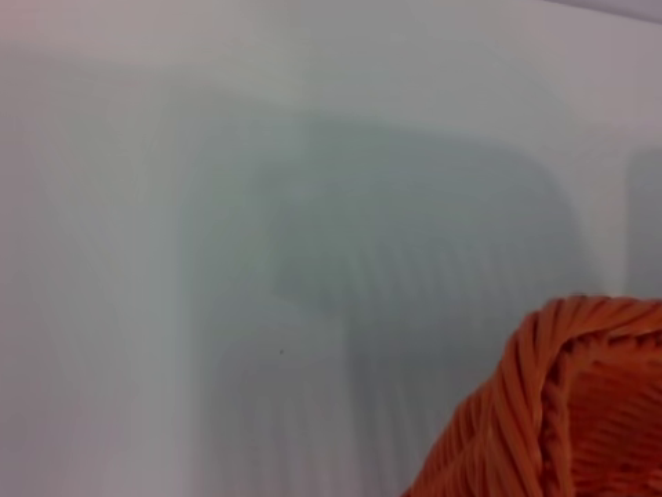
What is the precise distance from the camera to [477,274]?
41.5 centimetres

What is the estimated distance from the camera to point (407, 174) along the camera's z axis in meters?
0.415

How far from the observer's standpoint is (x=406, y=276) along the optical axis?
1.288 feet

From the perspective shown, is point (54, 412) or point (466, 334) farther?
point (466, 334)

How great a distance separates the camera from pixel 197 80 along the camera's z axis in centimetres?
37.4

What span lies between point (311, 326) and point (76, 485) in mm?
117

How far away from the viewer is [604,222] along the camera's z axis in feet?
1.550

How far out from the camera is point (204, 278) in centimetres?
34.2

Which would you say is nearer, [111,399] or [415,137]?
[111,399]

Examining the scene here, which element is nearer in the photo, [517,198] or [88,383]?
[88,383]

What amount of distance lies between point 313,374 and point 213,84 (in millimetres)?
137

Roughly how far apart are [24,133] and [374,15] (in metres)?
0.198

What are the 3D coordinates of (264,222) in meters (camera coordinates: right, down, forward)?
(-0.029, -0.011, 0.365)

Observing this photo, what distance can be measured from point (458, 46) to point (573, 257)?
12.9 cm

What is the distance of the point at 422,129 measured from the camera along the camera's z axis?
0.430 m

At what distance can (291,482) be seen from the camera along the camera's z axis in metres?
0.329

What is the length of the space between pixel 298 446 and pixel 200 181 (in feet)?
0.388

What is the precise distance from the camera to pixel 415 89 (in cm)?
43.8

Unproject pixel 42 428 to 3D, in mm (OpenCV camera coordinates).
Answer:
(-101, 63, 290)

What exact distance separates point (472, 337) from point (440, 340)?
1.9 centimetres

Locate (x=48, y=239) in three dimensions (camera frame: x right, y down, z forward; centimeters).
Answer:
(-10.7, -0.3, 31.5)
